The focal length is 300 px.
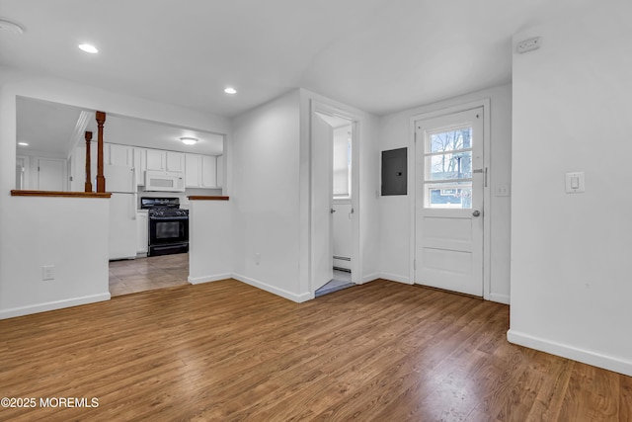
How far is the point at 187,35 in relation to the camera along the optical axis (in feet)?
7.22

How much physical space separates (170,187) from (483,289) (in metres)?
6.07

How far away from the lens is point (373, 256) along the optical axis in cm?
412

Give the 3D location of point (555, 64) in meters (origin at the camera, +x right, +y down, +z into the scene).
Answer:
(1.59, -0.97, 2.02)

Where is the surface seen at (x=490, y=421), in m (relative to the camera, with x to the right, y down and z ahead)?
(0.80, 0.97, 1.39)

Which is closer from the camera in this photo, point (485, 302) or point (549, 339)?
point (549, 339)

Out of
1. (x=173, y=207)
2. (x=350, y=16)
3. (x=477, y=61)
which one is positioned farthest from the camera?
(x=173, y=207)

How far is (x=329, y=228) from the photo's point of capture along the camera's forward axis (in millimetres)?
3742

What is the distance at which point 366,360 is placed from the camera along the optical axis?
77.7 inches

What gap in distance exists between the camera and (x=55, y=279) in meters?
2.93

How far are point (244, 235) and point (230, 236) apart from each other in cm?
34

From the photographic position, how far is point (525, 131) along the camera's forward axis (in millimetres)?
2139

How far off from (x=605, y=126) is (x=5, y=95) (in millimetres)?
4652

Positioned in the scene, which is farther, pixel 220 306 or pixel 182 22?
pixel 220 306

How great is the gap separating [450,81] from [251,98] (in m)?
2.12

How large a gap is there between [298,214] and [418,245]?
163 cm

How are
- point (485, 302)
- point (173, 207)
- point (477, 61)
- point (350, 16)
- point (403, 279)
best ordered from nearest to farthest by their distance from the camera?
point (350, 16) < point (477, 61) < point (485, 302) < point (403, 279) < point (173, 207)

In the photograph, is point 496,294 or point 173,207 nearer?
point 496,294

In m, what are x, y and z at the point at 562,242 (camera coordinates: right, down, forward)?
(1.64, 0.21, 2.01)

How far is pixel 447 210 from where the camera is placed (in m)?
3.52

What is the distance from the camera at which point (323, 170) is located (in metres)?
3.62

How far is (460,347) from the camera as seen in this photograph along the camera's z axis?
2.15 m

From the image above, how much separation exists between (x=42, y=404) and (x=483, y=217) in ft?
12.2
